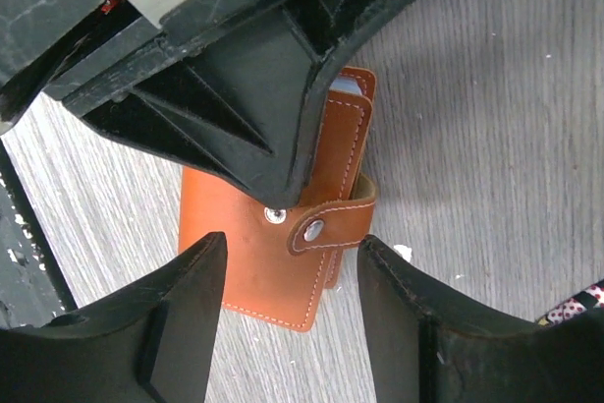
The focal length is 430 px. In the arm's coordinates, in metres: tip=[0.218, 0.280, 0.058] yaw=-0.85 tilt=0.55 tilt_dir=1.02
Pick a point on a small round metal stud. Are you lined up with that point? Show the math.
Small round metal stud: at (315, 227)
Spot straight below the gripper: (291, 236)
Error right in the image ≈ 0.007 m
Error up in the image ≈ 0.000 m
Image right, in the arm's axes = (cos(yaw), sin(yaw)) = (cos(-0.85), sin(-0.85)) = (0.660, -0.751)
Image up, in the arm's axes = (-sin(yaw), cos(yaw)) = (0.751, 0.660)
Move = error right × image right + error up × image up = 0.007 × (0.660, -0.751) + 0.000 × (0.751, 0.660) = (0.005, -0.005) m
Goal = tip + move = (0.218, 0.280) + (0.005, -0.005) = (0.223, 0.275) m
Distance to move = √(0.005² + (-0.005)²) = 0.007 m
Lined up (within 0.02 m)? 0.007 < 0.02, so yes
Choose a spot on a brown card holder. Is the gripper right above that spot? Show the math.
Brown card holder: at (286, 244)
Spot straight below the gripper: (291, 236)
Error right in the image ≈ -0.005 m
Error up in the image ≈ -0.010 m
Image right, in the arm's axes = (cos(yaw), sin(yaw)) = (cos(-0.85), sin(-0.85)) = (0.660, -0.751)
Image up, in the arm's axes = (-sin(yaw), cos(yaw)) = (0.751, 0.660)
Move = error right × image right + error up × image up = -0.005 × (0.660, -0.751) + (-0.010) × (0.751, 0.660) = (-0.011, -0.003) m
Goal = tip + move = (0.218, 0.280) + (-0.011, -0.003) = (0.207, 0.277) m
Distance to move = √((-0.011)² + (-0.003)²) = 0.011 m
Lined up (within 0.02 m)? 0.011 < 0.02, so yes
